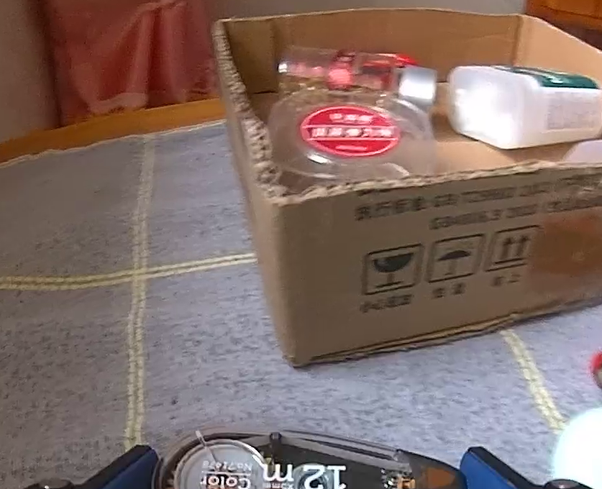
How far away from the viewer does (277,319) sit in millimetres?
196

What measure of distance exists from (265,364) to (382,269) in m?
0.062

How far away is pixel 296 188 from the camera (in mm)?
213

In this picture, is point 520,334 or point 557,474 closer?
point 557,474

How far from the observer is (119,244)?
26.7cm

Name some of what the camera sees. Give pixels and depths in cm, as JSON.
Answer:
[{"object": "cardboard box", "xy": [462, 269], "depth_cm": 19.0}]

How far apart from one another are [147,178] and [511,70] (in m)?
0.231

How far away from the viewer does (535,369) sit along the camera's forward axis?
0.200m

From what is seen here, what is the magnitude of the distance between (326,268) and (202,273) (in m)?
0.093

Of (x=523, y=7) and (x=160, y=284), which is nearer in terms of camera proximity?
(x=160, y=284)

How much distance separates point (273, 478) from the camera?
0.125m

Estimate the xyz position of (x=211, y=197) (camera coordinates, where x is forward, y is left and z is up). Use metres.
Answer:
(0.300, 0.050, 0.027)

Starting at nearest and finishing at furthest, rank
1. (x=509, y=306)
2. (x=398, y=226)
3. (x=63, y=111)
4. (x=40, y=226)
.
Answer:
(x=398, y=226) < (x=509, y=306) < (x=40, y=226) < (x=63, y=111)

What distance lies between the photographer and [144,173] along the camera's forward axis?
32.3 centimetres

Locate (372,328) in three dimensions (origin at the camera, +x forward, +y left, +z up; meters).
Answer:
(0.198, -0.027, -0.031)

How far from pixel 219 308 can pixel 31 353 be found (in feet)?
0.282

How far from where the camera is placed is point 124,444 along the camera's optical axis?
6.85 inches

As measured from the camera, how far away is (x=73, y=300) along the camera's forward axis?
0.769 ft
